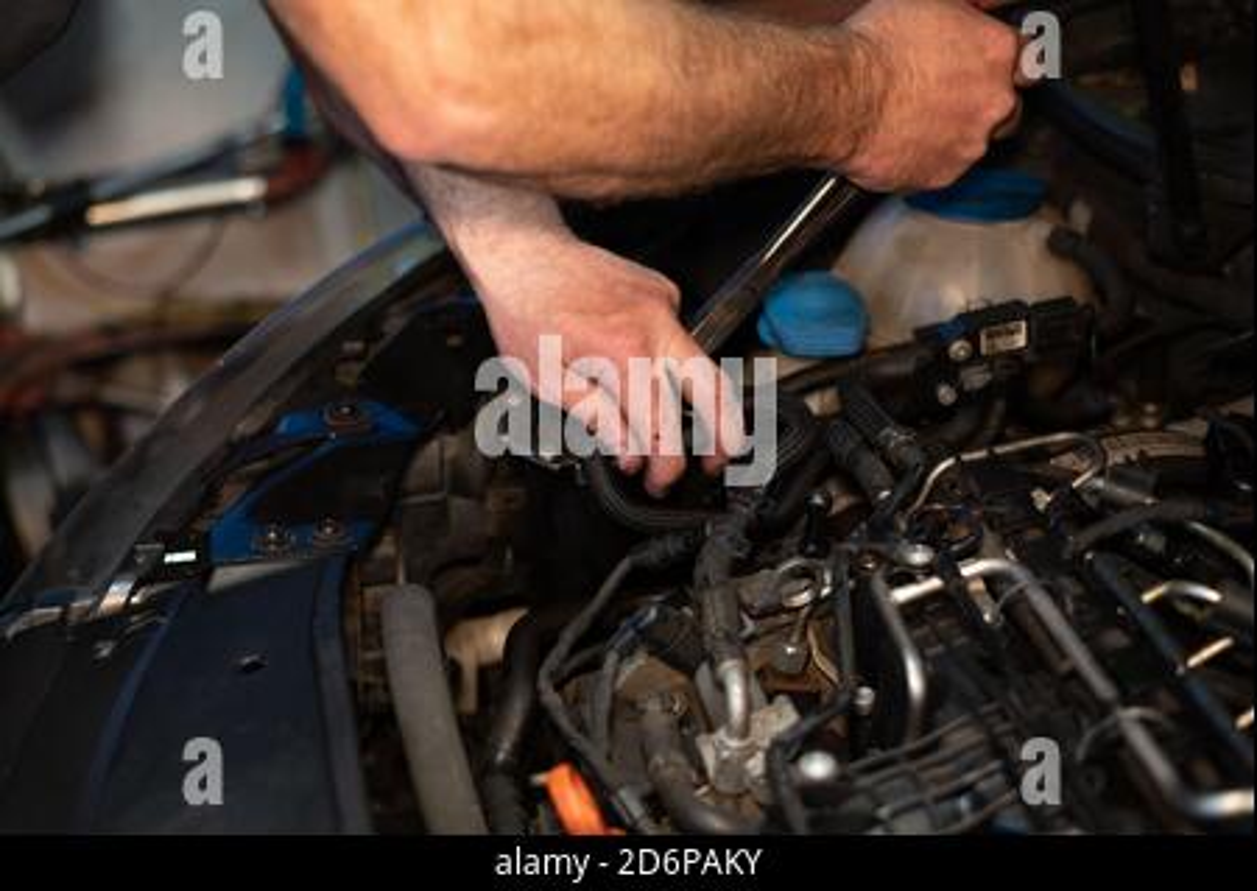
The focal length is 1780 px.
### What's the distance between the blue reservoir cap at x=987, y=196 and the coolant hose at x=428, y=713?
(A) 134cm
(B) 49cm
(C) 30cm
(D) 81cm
(B) 49cm

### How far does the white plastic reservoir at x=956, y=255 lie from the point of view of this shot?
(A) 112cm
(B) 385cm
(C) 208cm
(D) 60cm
(A) 112cm

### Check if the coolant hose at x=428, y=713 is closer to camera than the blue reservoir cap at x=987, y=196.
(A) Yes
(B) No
(A) Yes

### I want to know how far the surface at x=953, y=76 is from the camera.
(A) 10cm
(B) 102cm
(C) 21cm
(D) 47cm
(B) 102cm

